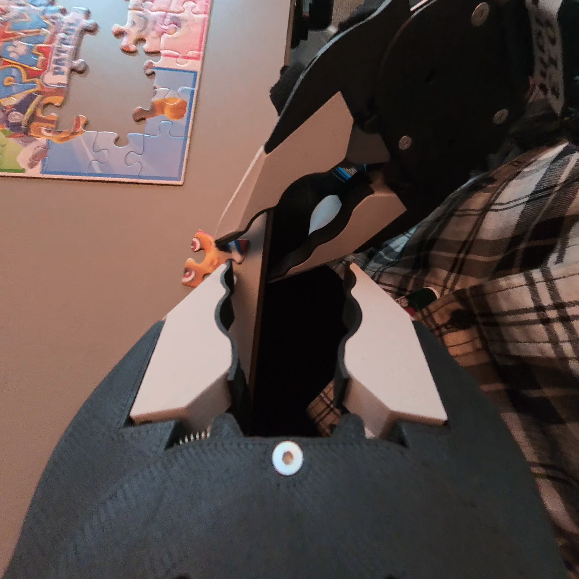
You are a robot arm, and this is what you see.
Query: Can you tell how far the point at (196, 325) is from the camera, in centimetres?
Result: Roughly 8.8 centimetres from the viewpoint.
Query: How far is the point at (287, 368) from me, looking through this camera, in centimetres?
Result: It's about 21.0 centimetres away.
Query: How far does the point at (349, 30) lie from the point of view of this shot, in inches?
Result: It's 3.6 inches away.
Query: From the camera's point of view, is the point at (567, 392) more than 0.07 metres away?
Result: Yes
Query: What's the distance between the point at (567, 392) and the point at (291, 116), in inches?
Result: Somewhere around 7.0 inches.
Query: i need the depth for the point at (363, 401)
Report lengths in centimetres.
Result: Looks like 6.7 centimetres.
